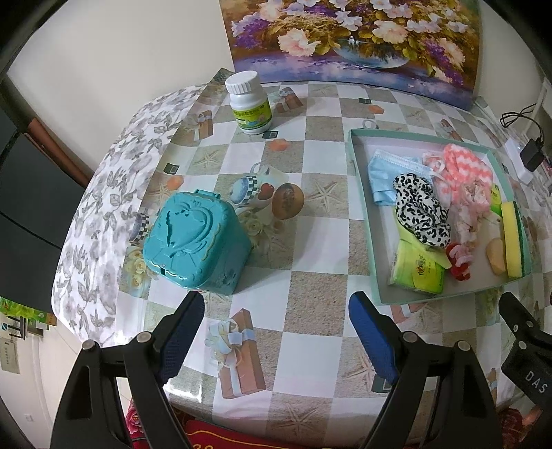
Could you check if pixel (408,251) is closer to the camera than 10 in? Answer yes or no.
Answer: yes
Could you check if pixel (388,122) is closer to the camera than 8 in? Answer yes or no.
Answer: no
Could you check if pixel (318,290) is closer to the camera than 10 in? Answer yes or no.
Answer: yes
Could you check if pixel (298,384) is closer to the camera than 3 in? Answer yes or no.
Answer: no
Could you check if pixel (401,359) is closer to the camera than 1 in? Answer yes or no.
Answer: no
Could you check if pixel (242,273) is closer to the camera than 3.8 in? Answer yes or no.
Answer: no
